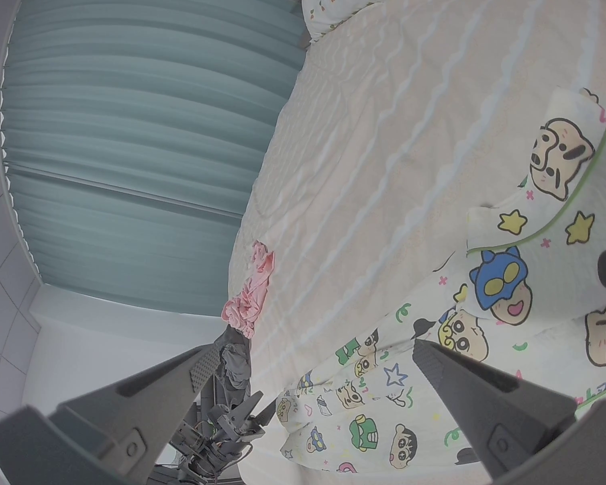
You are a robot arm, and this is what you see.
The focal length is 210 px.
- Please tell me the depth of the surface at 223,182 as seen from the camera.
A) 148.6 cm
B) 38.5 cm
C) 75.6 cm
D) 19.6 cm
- A
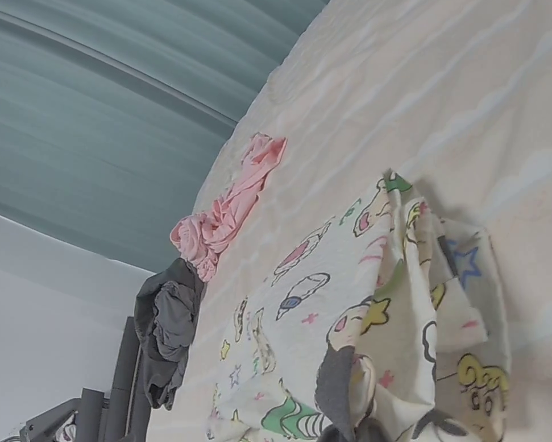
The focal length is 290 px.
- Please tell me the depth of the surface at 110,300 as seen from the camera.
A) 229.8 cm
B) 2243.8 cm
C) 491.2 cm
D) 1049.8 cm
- A
